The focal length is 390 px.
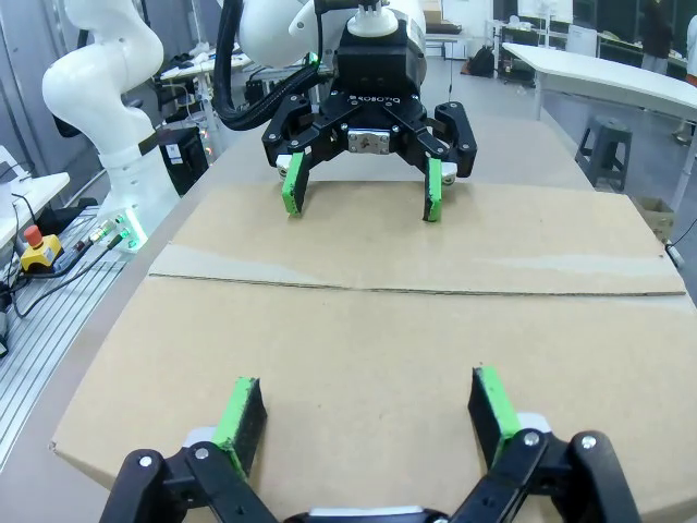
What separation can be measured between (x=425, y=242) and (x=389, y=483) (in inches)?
5.49

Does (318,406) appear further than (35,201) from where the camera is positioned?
No

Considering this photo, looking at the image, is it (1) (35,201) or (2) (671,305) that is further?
(1) (35,201)

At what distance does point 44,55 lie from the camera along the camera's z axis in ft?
6.488

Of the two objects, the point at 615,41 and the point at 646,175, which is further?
the point at 615,41

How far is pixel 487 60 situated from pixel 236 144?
4408 mm

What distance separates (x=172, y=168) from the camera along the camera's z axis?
183.7 cm

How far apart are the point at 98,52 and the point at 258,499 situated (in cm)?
63.5

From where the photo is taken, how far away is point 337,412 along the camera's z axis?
0.497 feet

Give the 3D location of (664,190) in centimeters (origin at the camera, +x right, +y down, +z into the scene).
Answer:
(219.4, -56.3, 206.2)

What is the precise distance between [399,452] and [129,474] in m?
0.094

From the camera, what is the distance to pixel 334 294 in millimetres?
201

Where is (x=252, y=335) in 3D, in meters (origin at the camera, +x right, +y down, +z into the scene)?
(-0.047, 0.031, 0.185)

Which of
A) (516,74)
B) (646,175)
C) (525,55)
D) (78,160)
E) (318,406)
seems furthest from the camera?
(516,74)

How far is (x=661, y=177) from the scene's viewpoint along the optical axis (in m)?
2.194

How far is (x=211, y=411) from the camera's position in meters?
0.153

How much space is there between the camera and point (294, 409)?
15.3 centimetres

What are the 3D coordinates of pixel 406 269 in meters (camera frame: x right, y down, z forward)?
(0.031, -0.001, 0.211)

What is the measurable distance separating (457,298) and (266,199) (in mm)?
154

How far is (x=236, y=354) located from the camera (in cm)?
17.7

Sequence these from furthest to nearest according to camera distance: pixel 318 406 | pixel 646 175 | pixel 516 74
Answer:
pixel 516 74, pixel 646 175, pixel 318 406

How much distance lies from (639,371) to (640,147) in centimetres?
354.6

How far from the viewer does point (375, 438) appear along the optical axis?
14.1 cm
